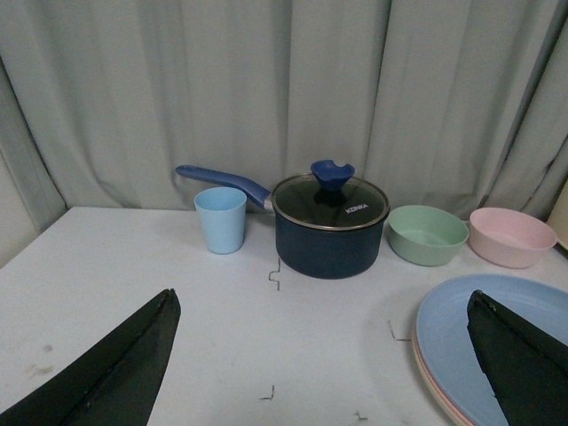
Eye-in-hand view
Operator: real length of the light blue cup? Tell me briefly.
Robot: About 10.3 centimetres.
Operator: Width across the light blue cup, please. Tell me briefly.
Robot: Maybe 6.5 centimetres.
